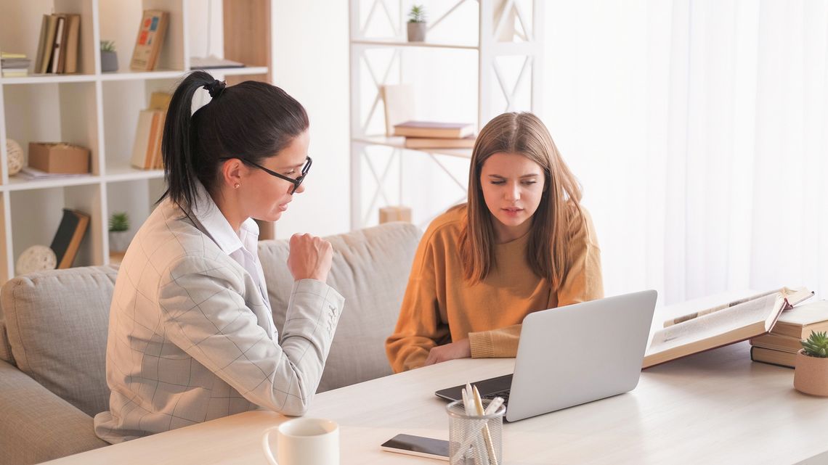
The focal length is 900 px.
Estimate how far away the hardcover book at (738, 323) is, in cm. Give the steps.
Edges: (649, 342), (811, 296)
True size ~ 34.0 cm
Size in pixels = sqrt((811 - 649)**2 + (342 - 296)**2) = 168 px
Distance from the camera = focal length * true size / size in pixels = 900 * 34.0 / 168 = 182.1 cm
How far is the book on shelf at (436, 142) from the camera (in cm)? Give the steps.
Edges: (404, 144), (474, 142)
True size ~ 25.9 cm
Size in pixels = sqrt((474 - 404)**2 + (144 - 142)**2) = 70 px
Distance from the camera = focal length * true size / size in pixels = 900 * 25.9 / 70 = 333.0 cm
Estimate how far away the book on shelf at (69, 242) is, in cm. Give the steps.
Edges: (78, 210), (56, 268)
True size ~ 23.8 cm
Size in pixels = sqrt((78 - 56)**2 + (268 - 210)**2) = 62 px
Distance from the camera = focal length * true size / size in pixels = 900 * 23.8 / 62 = 345.5 cm
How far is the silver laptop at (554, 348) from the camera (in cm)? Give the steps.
Edges: (473, 383), (649, 337)
True size ~ 31.2 cm
Size in pixels = sqrt((649 - 473)**2 + (383 - 337)**2) = 182 px
Distance from the camera = focal length * true size / size in pixels = 900 * 31.2 / 182 = 154.3 cm
